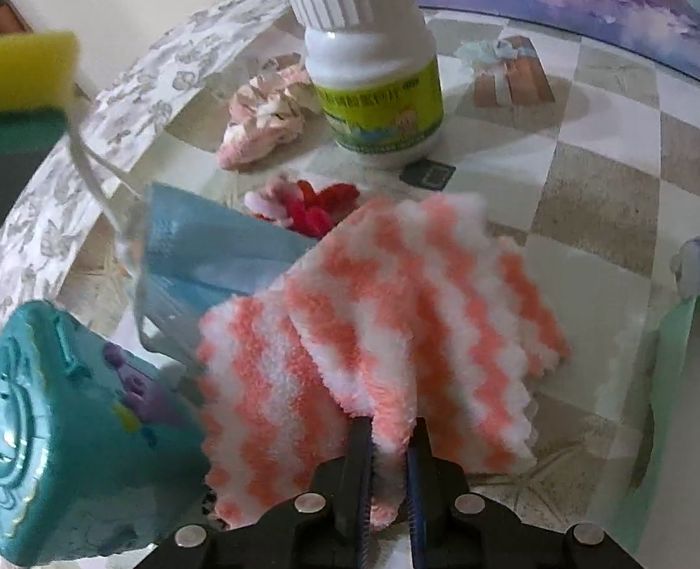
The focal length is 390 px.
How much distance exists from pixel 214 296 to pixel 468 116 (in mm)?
167

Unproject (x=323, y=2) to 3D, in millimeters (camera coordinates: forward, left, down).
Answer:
(113, 12, -102)

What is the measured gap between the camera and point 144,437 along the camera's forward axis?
0.11m

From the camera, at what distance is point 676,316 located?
0.10 m

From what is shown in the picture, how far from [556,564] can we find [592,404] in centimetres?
8.4

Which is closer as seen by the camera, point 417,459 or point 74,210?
point 417,459

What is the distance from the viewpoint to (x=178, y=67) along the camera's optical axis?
1.137 feet

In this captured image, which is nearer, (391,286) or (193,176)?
(391,286)

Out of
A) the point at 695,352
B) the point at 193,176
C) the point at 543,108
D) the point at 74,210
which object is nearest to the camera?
the point at 695,352

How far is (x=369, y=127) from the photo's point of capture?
0.536 ft

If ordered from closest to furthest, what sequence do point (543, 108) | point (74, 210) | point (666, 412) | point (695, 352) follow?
point (666, 412)
point (695, 352)
point (543, 108)
point (74, 210)

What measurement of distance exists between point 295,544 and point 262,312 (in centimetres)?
6.6

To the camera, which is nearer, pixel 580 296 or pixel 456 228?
pixel 456 228

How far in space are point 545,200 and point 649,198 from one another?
0.06 meters

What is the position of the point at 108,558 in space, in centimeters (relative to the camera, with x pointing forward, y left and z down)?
(13.6, 13.4, 13.8)

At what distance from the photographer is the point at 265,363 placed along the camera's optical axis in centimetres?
10.7

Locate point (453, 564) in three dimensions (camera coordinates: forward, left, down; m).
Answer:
(0.057, -0.018, 0.052)

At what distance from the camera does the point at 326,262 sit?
0.361 ft

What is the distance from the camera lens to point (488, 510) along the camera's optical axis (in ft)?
0.22

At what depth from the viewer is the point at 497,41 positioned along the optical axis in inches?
9.06

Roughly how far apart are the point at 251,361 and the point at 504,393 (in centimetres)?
7.4

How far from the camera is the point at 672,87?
0.577ft

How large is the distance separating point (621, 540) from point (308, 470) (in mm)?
102
